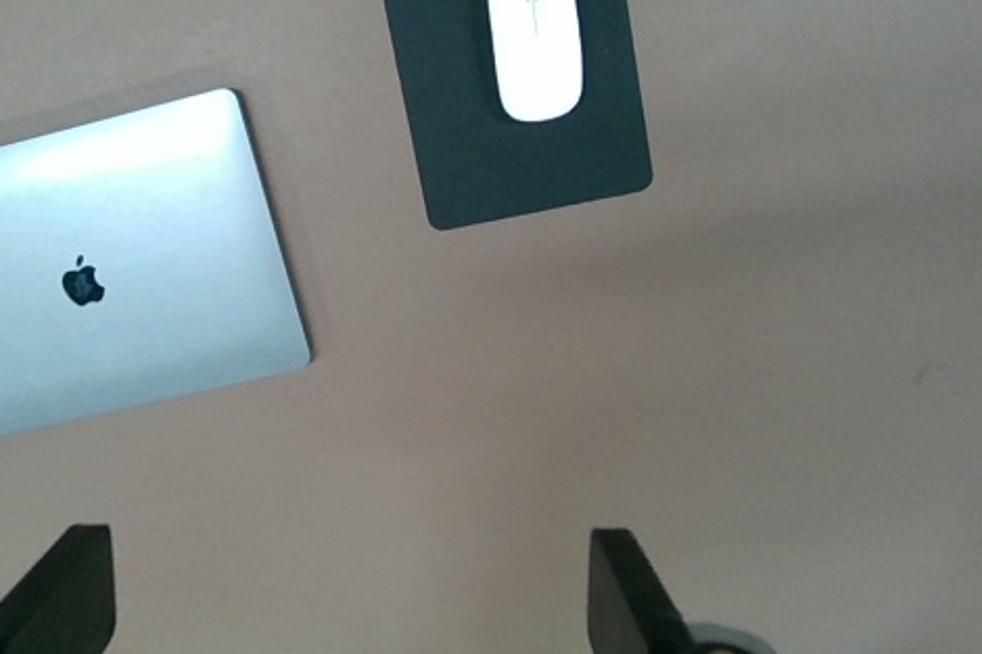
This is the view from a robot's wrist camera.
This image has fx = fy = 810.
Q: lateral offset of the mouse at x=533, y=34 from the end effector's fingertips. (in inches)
It comes to 4 in right.

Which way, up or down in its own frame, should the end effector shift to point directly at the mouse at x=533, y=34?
Move the gripper up.

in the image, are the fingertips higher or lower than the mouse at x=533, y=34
The fingertips are lower in the image.

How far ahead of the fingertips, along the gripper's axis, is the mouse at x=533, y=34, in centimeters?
About 39 cm, forward only.

